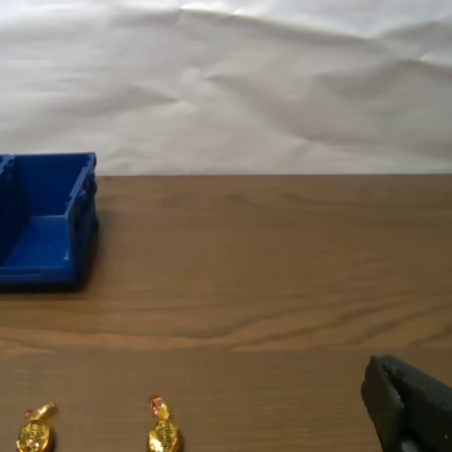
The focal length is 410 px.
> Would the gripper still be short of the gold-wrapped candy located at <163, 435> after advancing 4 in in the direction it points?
no
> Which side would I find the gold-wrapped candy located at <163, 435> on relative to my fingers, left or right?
Left for the gold-wrapped candy located at <163, 435>.
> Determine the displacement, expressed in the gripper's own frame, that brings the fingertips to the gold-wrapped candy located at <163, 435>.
Move 0.4 in to the left, 6.0 in down and 3.4 in forward.
